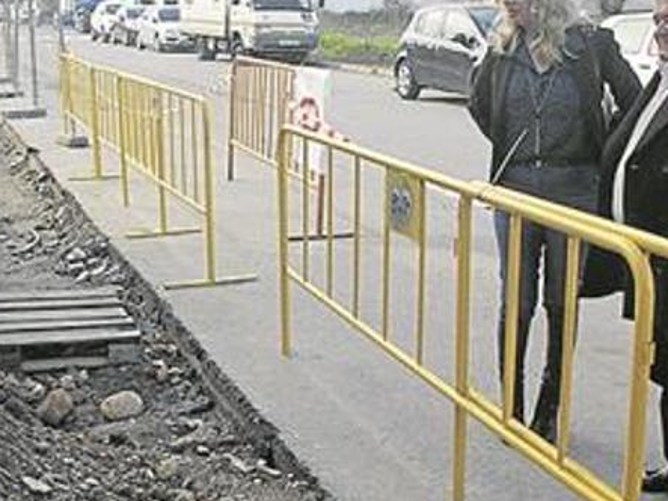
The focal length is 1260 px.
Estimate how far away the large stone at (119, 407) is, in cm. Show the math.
Endpoints: (99, 410), (143, 400)
Actual size ~ 20.6 cm
Size in the image = sqrt((143 - 99)**2 + (410 - 400)**2) = 45 px
Depth = focal length * actual size / size in the image = 1260 * 20.6 / 45 = 576.8 cm
